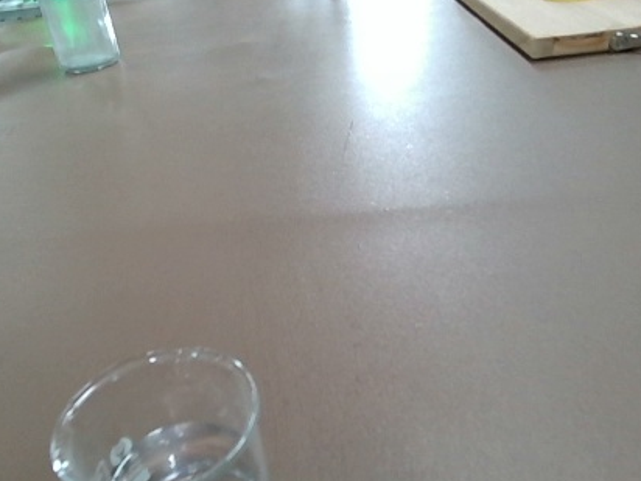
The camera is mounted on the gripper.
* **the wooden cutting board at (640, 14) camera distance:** 55cm
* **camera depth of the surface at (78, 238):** 34cm
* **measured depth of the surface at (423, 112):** 45cm
